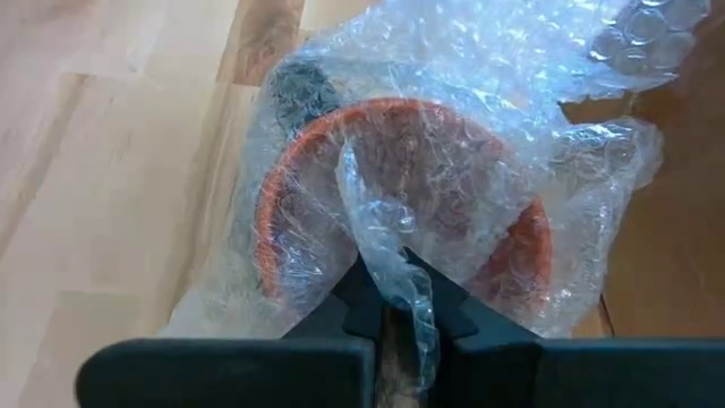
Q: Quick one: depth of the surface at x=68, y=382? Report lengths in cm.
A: 15.2 cm
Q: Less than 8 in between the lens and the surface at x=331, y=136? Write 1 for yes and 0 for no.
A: 1
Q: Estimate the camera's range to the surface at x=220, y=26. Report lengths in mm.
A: 204 mm
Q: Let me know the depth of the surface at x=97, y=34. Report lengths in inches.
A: 7.7 in
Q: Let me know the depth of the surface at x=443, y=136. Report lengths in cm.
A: 10.7 cm
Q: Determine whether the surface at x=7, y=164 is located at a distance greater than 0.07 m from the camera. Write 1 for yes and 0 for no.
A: 1
